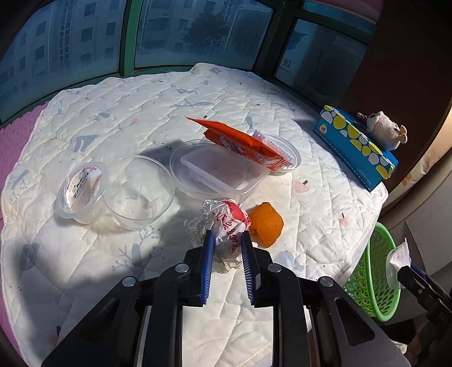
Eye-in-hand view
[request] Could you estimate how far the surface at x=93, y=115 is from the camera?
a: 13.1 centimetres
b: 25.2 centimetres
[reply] b
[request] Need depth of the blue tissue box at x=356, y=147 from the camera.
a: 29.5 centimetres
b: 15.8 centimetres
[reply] a
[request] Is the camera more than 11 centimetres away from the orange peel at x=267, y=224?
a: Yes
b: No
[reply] a
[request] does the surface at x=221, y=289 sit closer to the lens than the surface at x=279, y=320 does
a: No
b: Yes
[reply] a
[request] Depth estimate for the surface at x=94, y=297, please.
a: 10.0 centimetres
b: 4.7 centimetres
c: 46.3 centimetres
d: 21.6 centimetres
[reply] a
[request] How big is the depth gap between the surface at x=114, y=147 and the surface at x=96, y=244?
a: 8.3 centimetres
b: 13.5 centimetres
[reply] a
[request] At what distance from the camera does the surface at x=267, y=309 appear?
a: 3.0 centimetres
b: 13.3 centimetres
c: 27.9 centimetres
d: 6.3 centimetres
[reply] b
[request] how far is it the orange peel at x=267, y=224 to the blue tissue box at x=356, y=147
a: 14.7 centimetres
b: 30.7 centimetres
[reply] b
